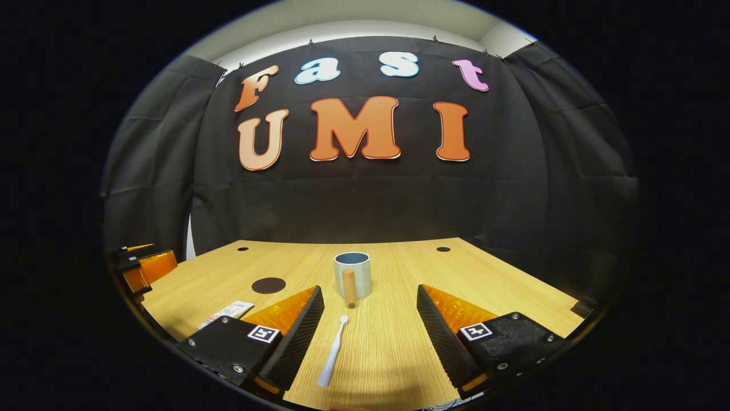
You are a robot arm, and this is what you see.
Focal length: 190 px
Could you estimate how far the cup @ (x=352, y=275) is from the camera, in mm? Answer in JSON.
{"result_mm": 310}
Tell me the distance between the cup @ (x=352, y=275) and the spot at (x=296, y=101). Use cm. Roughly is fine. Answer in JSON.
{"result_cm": 77}
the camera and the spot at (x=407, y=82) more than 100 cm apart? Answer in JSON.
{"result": false}
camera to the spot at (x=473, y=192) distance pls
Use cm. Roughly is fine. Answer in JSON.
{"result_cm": 68}
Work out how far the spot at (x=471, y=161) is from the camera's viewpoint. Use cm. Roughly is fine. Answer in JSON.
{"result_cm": 64}
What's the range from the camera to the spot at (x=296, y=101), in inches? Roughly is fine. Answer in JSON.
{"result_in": 24}
